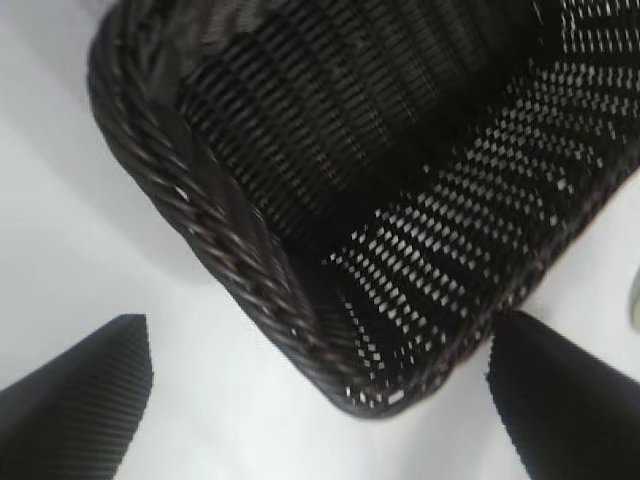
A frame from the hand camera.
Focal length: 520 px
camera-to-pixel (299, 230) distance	12.1 inches
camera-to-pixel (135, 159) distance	6.4 inches
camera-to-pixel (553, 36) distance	14.5 inches
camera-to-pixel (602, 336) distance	19.1 inches
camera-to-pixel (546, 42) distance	14.5 inches
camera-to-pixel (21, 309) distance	9.9 inches
